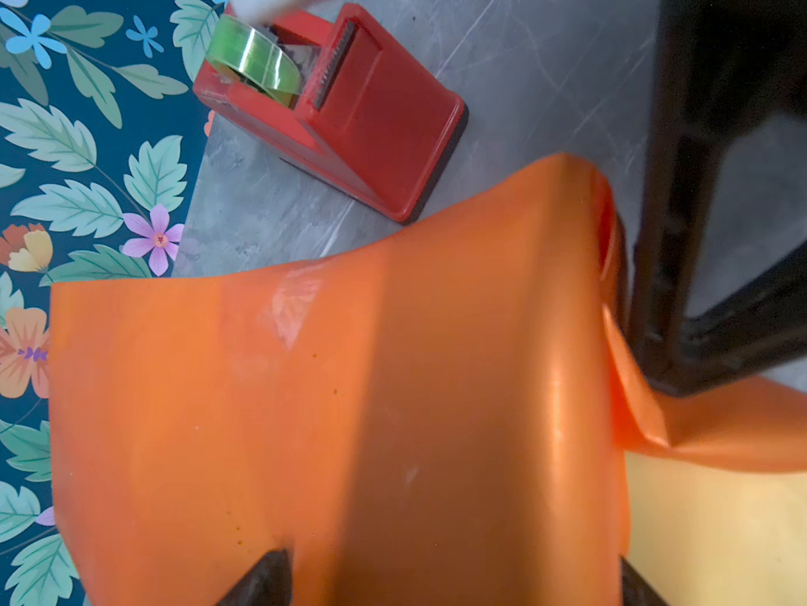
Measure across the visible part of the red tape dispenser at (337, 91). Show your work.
Real size ≈ 12.5 cm
Endpoints: (218, 26), (450, 153)
Apparent size = √((450 - 218)² + (153 - 26)²) = 264 px
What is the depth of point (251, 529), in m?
0.110
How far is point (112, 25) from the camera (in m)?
0.360
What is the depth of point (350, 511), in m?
0.094
